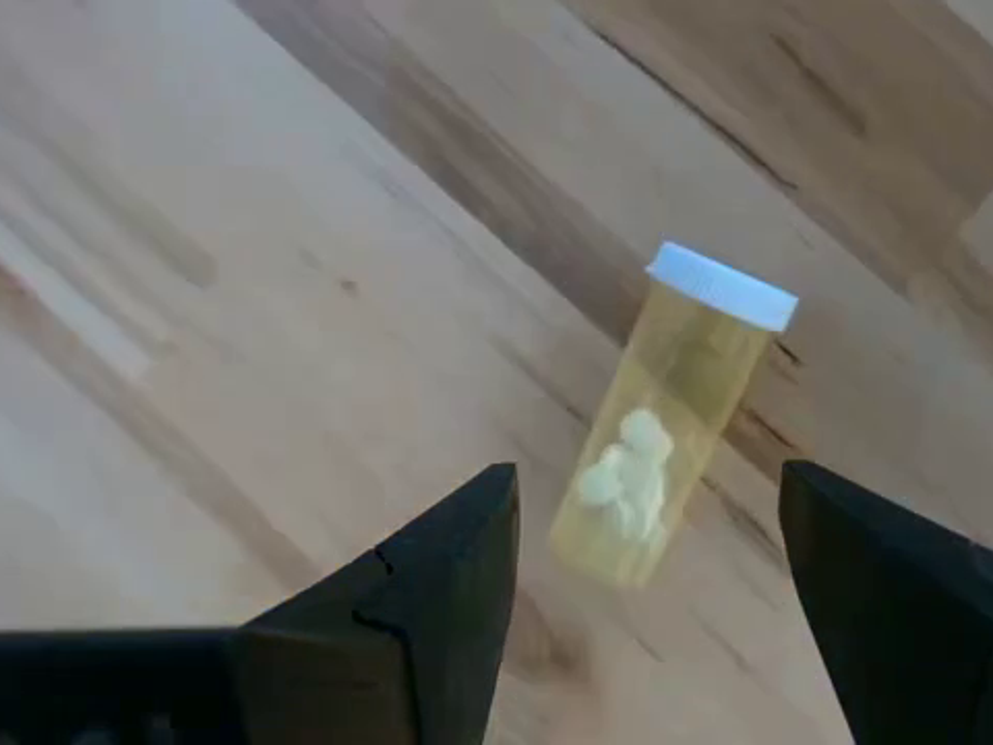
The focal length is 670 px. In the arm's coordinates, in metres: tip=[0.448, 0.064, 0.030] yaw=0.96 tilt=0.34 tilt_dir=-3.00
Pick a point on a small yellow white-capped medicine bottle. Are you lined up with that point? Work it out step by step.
Small yellow white-capped medicine bottle: pixel (660, 423)
Spot straight below the gripper: (681, 447)
Gap right in the image ~ -0.005 m
Gap up in the image ~ 0.005 m
Image right, in the arm's axes = (cos(yaw), sin(yaw)) = (cos(0.96), sin(0.96)) = (0.574, 0.819)
Image up, in the arm's axes = (-sin(yaw), cos(yaw)) = (-0.819, 0.574)
Move = gap right * image right + gap up * image up = -0.005 * (0.574, 0.819) + 0.005 * (-0.819, 0.574) = (-0.007, -0.001) m
Goal = tip + move = (0.448, 0.064) + (-0.007, -0.001) = (0.441, 0.063) m
Distance to move = sqrt((-0.007)**2 + (-0.001)**2) = 0.007 m
Lined up (within 0.02 m)? 0.007 < 0.02, so yes
